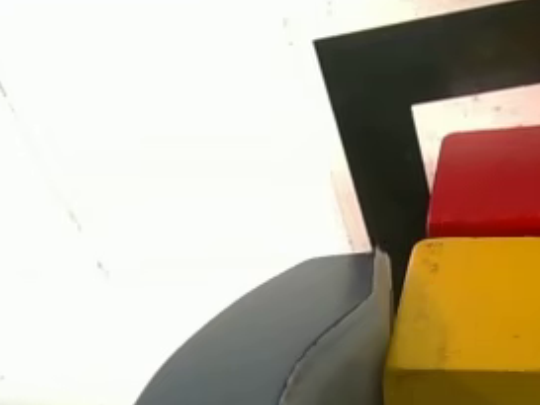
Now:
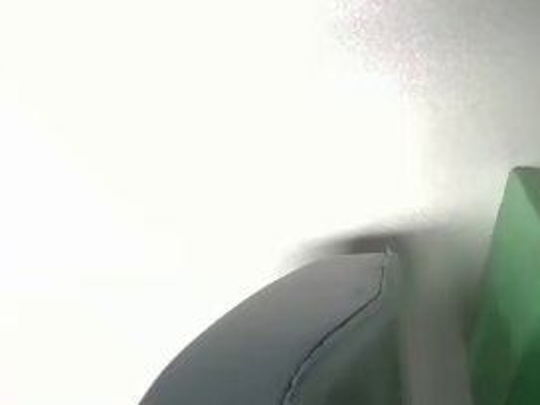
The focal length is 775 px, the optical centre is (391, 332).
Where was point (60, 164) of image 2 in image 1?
out of view
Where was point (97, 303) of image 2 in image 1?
out of view
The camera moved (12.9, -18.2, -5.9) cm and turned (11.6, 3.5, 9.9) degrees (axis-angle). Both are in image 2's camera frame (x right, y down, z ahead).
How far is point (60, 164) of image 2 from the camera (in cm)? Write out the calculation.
Match in image 1: out of view, so can't triangulate
Depth ~ 13.8 cm
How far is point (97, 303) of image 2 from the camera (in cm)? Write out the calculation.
Match in image 1: out of view, so can't triangulate
Depth ~ 15.1 cm
